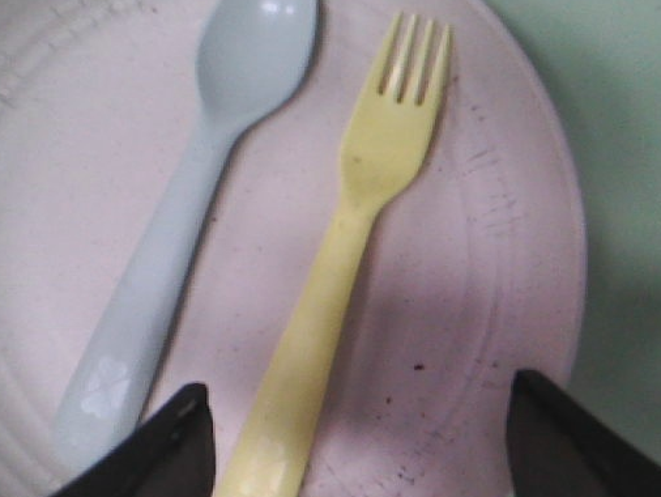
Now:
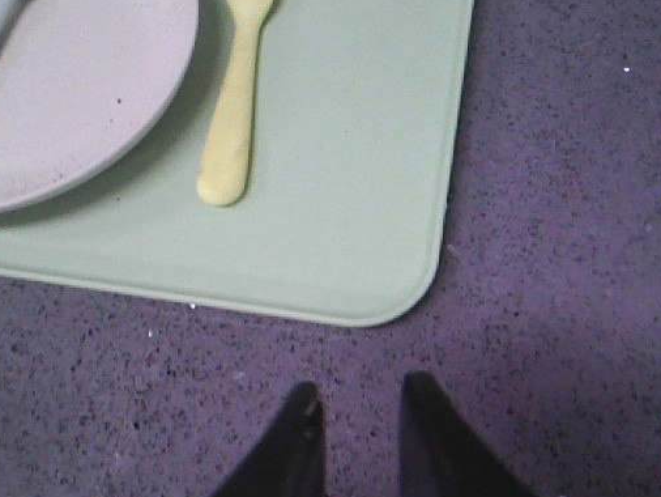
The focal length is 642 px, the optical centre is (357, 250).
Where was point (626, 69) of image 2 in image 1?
out of view
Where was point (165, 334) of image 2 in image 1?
out of view
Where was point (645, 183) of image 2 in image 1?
out of view
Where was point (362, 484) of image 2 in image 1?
out of view
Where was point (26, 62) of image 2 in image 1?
[252, 262]
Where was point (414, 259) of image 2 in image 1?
out of view
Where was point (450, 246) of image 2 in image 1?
out of view
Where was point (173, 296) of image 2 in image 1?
out of view
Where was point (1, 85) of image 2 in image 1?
[213, 306]
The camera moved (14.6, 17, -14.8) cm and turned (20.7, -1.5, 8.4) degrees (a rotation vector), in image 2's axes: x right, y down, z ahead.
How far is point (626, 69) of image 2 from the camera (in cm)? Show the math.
Same point in image 1: out of view, so can't triangulate
Depth: about 32.2 cm
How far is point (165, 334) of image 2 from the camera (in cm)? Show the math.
Same point in image 1: out of view, so can't triangulate
Depth: about 27.6 cm
